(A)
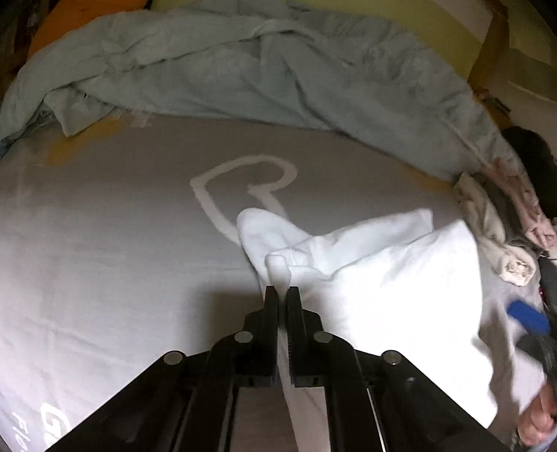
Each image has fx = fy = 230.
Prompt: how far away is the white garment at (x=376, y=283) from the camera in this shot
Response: 5.6 inches

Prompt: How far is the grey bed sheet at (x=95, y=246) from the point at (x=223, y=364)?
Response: 6.5 inches

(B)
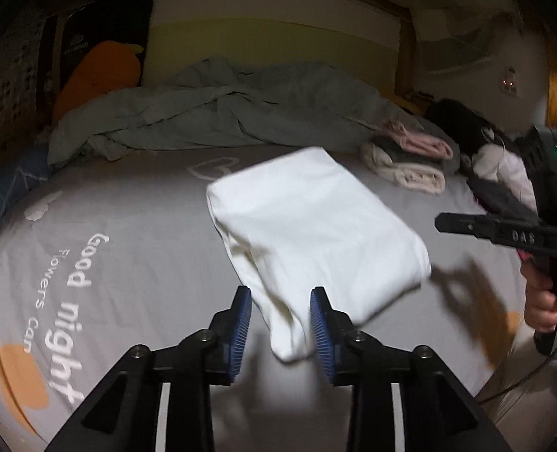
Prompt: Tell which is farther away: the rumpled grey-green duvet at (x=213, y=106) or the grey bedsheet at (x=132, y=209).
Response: the rumpled grey-green duvet

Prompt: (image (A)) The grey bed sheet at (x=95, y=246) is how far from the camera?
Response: 5.8 inches

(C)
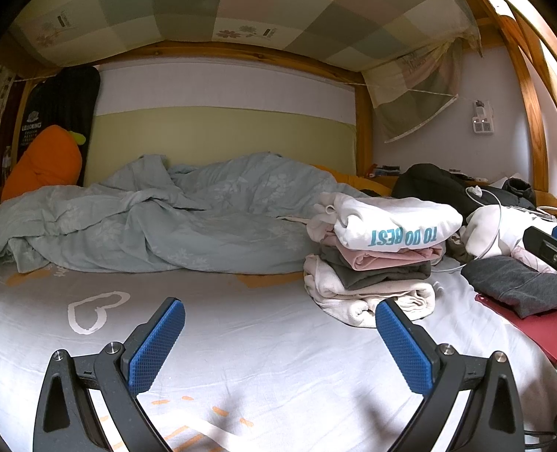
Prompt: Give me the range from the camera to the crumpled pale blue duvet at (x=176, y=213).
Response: 20.9 inches

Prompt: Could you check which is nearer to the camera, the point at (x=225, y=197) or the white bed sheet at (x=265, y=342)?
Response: the white bed sheet at (x=265, y=342)

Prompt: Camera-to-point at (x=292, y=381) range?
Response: 7.6 inches

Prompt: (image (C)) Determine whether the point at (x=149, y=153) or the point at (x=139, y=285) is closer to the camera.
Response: the point at (x=139, y=285)

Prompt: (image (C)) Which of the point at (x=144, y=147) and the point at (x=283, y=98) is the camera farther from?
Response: the point at (x=283, y=98)

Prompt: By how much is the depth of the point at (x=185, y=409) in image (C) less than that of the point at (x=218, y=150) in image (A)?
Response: 4.5 inches

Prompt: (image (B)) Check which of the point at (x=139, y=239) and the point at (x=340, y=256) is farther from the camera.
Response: the point at (x=139, y=239)

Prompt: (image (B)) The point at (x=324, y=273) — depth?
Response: 6.9 inches

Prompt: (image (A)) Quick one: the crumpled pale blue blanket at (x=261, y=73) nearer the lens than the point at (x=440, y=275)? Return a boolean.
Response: false

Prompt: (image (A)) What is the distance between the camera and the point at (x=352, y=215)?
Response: 9.3 inches

